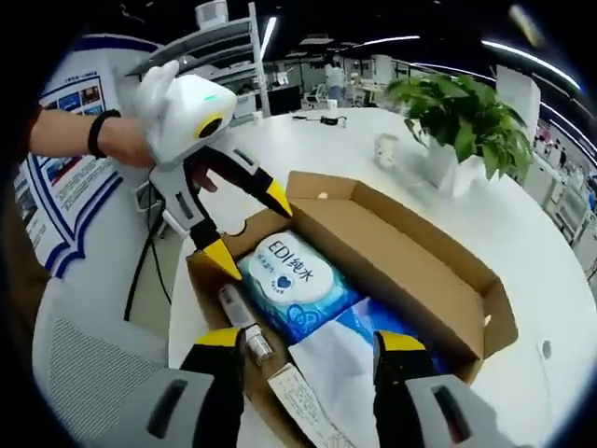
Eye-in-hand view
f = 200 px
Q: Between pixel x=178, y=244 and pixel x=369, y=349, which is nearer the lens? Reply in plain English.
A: Between pixel x=369, y=349 and pixel x=178, y=244, the one closer to the camera is pixel x=369, y=349.
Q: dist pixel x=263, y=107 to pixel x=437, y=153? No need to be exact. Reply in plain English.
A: distance from pixel x=263, y=107 to pixel x=437, y=153 is roughly 1.75 metres
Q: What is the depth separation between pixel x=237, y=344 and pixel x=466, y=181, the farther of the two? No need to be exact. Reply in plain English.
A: Taking pixel x=237, y=344 as the reference, pixel x=466, y=181 is farther away by 0.27 metres.
